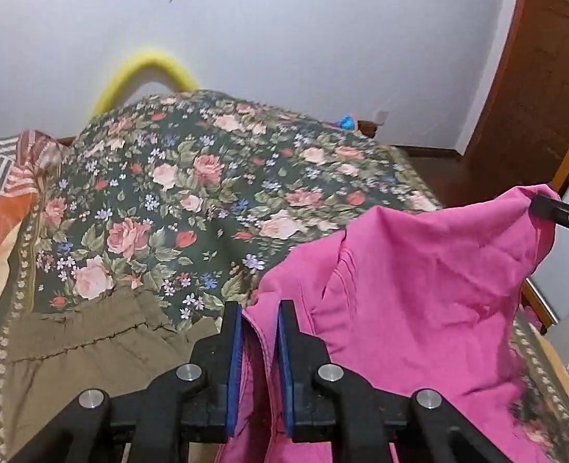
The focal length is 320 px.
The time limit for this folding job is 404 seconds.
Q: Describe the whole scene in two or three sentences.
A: A bright pink garment or cloth is stretched across a bed, with part of it raised toward the right edge of the view. The bed has a dark cover patterned with flowers, and a brownish piece of fabric lies on the left. Black gripper parts show at the bottom, with a pale wall behind the bed.
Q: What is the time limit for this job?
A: The time limit is 404 seconds.
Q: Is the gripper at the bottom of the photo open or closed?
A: The gripper looks nearly closed, with pink cloth between its fingers.
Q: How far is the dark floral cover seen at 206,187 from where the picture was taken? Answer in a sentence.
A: The distance from the camera to the dark floral cover seen at 206,187 comes out to 0.466 m.
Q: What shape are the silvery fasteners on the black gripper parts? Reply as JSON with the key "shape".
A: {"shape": "round"}
